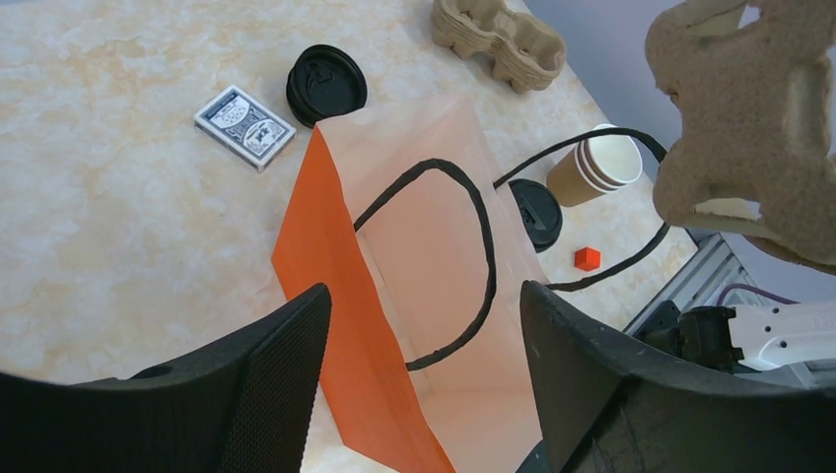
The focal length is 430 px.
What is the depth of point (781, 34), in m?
0.082
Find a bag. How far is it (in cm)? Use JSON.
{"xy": [398, 283], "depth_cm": 46.9}
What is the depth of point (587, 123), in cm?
74.2
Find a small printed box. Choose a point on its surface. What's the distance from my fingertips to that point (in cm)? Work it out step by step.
Where the fingertips would meet: at (424, 292), depth ≈ 14.9 cm
Small printed box: at (236, 120), depth ≈ 48.0 cm
Ahead = object depth - fingertip depth = 48.0 - 14.9 = 33.1 cm
Right of the fingertips ≈ -21.4 cm
Down from the fingertips ≈ -15.1 cm
Distance = √(ahead² + right² + down²) = √(33.1² + (-21.4)² + (-15.1)²) = 42.2 cm
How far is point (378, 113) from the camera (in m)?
0.257
